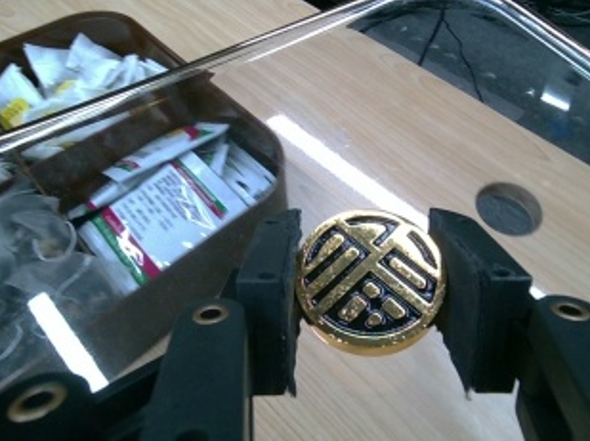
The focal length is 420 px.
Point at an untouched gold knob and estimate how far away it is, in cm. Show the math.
Pixel: (369, 283)
Endpoints: (370, 210), (370, 354)
Size in the image = 354 - 210 = 144 px
Actual size: about 3.1 cm
Distance = focal length * actual size / size in the image = 420 * 3.1 / 144 = 9.0 cm
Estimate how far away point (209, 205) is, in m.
0.24
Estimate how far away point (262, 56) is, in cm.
41.1
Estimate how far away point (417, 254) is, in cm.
8.9
